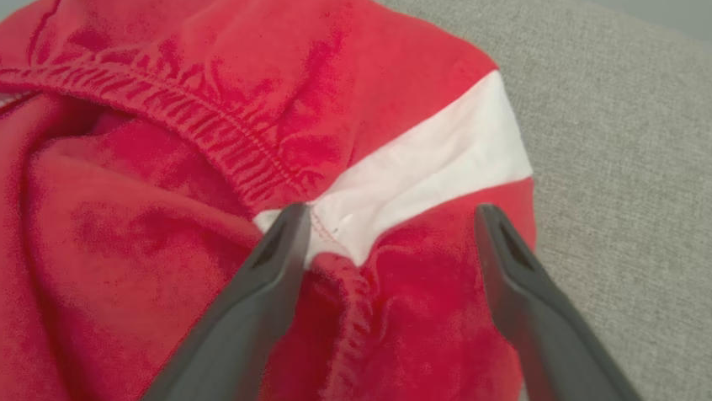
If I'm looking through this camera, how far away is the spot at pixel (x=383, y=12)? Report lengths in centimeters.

13.2 centimeters

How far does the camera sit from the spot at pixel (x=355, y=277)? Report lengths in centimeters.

10.4 centimeters

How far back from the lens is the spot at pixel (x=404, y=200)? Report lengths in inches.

4.4 inches

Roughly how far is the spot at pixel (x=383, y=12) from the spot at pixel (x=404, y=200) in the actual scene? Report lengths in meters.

0.064 meters

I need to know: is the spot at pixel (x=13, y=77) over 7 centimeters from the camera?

yep

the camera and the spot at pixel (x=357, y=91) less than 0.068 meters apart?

nope

